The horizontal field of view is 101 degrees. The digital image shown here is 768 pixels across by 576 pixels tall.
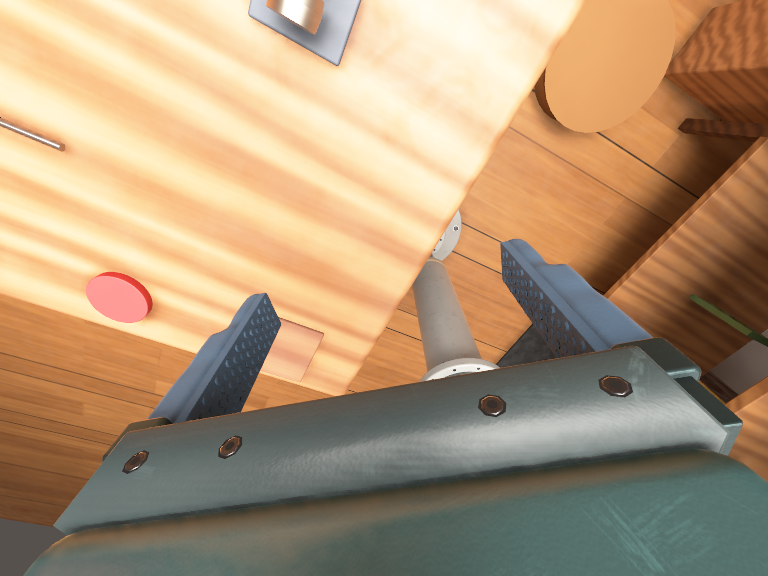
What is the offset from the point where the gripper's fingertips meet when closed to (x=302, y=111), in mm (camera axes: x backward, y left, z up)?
(-104, 65, 141)

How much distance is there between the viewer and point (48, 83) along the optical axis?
24.5 cm

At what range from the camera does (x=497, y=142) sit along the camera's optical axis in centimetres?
27.4

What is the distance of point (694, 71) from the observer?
988mm

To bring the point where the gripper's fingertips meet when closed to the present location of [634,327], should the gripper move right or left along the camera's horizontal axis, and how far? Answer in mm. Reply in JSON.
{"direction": "right", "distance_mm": 64}

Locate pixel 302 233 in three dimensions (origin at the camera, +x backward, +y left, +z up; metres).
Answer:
(-0.311, 0.079, 0.053)

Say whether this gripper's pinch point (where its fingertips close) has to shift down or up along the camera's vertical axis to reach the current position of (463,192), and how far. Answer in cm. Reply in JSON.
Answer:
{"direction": "up", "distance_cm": 8.7}

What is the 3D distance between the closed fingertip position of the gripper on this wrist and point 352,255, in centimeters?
17.7

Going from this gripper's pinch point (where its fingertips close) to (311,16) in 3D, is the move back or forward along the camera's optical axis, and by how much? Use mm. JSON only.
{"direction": "forward", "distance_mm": 46}

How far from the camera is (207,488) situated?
0.056m

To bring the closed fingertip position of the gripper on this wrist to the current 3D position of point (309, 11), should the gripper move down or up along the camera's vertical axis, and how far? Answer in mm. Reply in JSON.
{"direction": "up", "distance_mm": 169}

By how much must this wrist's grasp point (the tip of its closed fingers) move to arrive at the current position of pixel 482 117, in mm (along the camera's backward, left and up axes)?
(-109, -81, 139)

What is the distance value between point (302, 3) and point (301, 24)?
0.033ft

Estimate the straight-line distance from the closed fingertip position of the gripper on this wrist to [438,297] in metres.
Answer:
0.650

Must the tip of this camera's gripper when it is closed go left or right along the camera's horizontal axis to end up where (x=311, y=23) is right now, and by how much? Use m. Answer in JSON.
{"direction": "left", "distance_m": 0.046}

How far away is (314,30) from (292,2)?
20 mm

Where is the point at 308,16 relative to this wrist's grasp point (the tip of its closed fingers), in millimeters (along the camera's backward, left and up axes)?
(-45, 46, 167)

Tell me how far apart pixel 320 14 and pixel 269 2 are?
3.1cm

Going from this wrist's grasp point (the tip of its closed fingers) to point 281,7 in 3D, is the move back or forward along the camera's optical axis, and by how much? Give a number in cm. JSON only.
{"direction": "forward", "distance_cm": 3.9}

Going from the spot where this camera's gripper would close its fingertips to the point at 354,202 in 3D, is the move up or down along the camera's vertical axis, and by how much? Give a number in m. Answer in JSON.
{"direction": "up", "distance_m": 0.078}
